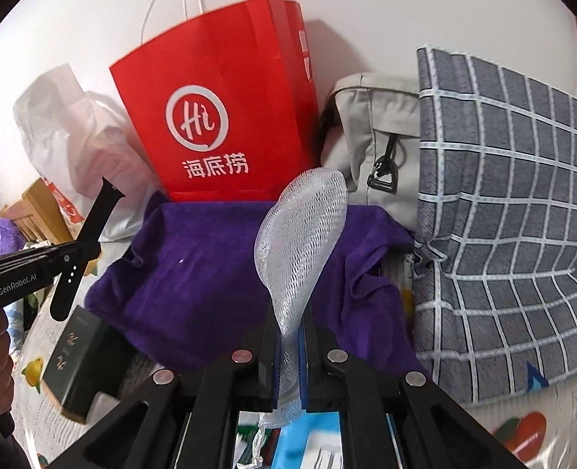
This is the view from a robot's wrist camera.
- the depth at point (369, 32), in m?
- The depth is 0.239 m.
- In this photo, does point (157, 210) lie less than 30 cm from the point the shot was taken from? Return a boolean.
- False
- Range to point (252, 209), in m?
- 0.315 m from the camera.
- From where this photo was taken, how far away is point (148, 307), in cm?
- Its depth is about 26.6 cm.
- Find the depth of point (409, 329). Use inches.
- 7.2 in or so.
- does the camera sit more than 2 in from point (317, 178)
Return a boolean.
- True
